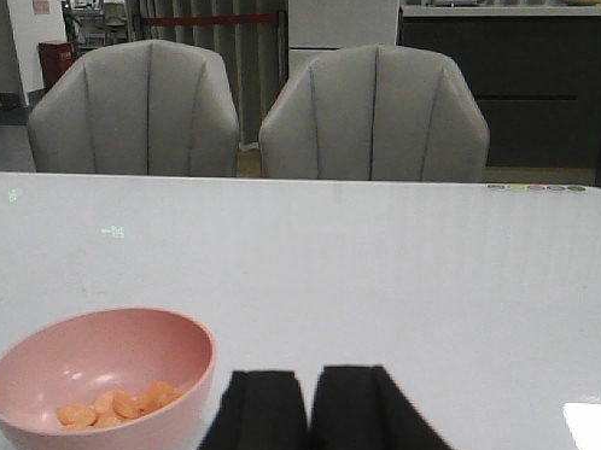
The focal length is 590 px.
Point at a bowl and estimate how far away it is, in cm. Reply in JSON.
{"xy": [87, 355], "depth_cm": 40.8}
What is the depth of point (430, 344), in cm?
49.1
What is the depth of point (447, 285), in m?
0.593
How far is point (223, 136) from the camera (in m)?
1.289
